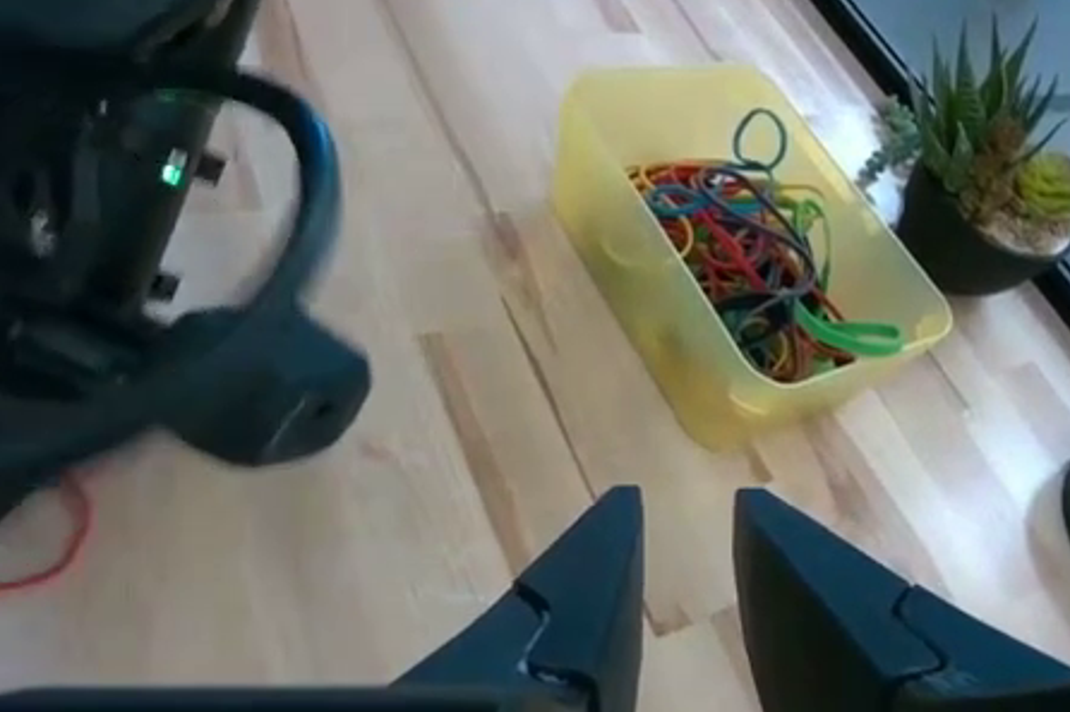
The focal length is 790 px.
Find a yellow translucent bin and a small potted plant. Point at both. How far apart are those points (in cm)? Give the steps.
Yellow translucent bin: pixel (644, 113), depth ≈ 40.4 cm
Small potted plant: pixel (1001, 195), depth ≈ 41.8 cm
Gap in the image plane ≈ 19.6 cm
Depth gap = 41.8 − 40.4 = 1.4 cm
Distance = √(gap in the image plane² + depth gap²) = √(19.6² + 1.4²) = 19.6 cm
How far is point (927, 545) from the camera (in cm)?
36.8
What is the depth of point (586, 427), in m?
0.340
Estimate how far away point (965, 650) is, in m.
0.064
